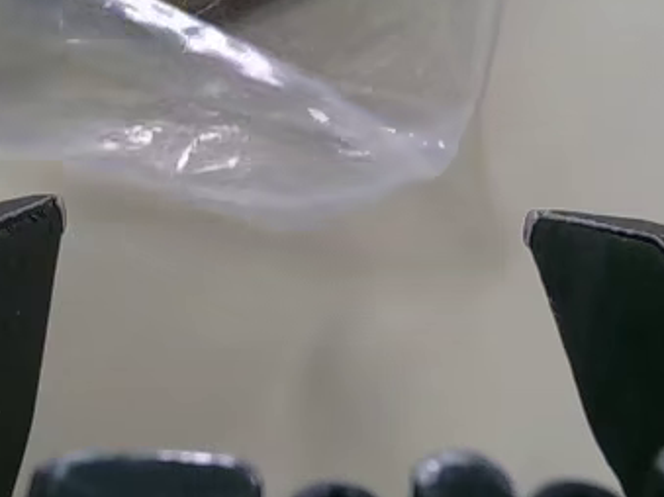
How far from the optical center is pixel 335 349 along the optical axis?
152 mm

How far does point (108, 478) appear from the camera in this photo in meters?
0.053

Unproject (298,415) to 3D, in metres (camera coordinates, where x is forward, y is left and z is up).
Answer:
(0.146, 0.007, -0.031)

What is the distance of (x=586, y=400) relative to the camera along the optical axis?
9.6cm

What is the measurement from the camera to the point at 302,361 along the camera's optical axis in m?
0.151

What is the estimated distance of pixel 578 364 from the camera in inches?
3.81

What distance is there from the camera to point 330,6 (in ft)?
0.666

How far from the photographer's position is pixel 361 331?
6.04 inches

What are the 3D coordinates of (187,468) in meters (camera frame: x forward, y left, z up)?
(0.057, 0.011, -0.016)

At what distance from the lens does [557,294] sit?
10.1 centimetres

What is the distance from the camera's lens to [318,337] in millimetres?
153

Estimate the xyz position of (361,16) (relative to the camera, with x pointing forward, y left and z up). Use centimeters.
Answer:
(20.3, -0.8, 6.2)
